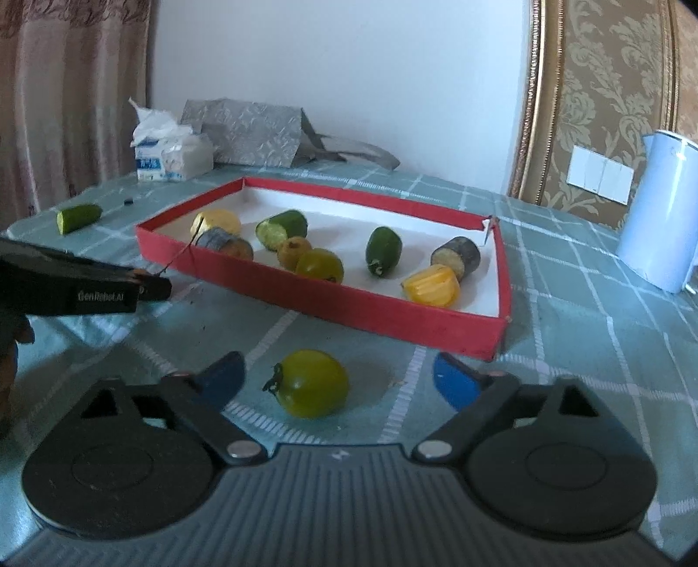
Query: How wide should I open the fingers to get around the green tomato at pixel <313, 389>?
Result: About 1.4 inches.
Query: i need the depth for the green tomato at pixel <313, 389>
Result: About 5.5 inches.
